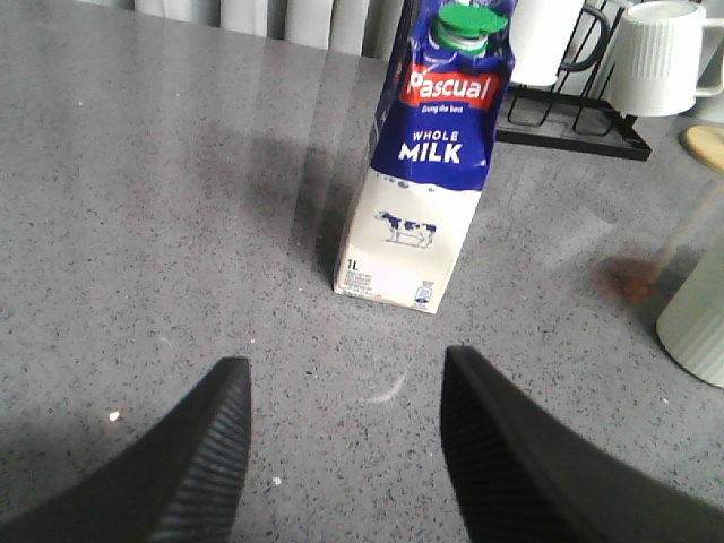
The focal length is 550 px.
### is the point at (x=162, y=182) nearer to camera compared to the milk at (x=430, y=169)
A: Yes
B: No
B

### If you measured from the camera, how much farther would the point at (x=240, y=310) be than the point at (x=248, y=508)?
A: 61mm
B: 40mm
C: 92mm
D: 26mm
C

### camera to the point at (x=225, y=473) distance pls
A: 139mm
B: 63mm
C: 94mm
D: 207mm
C

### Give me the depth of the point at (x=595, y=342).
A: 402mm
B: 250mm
A

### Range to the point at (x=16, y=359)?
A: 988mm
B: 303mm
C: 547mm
B

